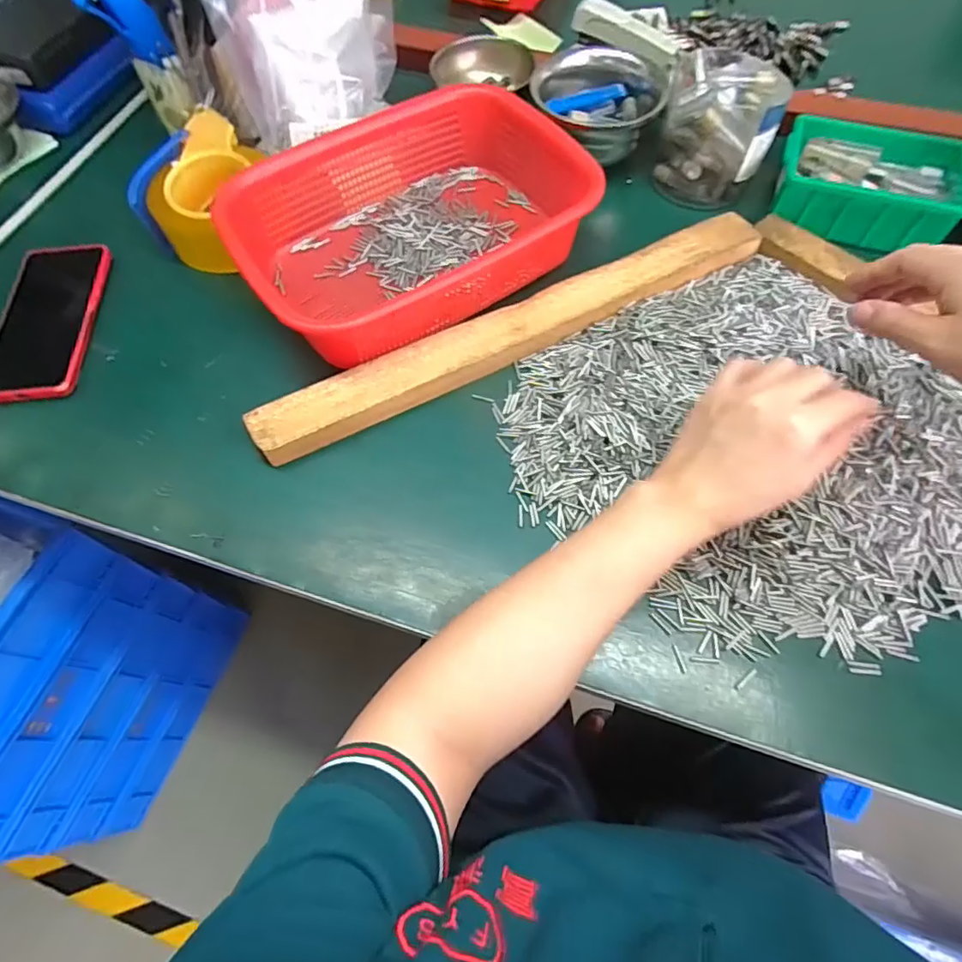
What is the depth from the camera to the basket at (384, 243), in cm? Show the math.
Edge pixels: (253, 293), (585, 149)
Actual size across the view ≈ 31.0 cm
Apparent size = √((585 − 253)² + (293 − 149)²) = 362 px
Focal length ≈ 540 px
Distance from the camera = focal length × actual size / apparent size = 540 × 31.0 / 362 = 46.2 cm
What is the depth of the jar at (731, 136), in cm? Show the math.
Edge pixels: (743, 52), (687, 204)
Actual size across the view ≈ 14.9 cm
Apparent size = √((743 − 687)² + (204 − 52)²) = 162 px
Distance from the camera = focal length × actual size / apparent size = 540 × 14.9 / 162 = 49.7 cm
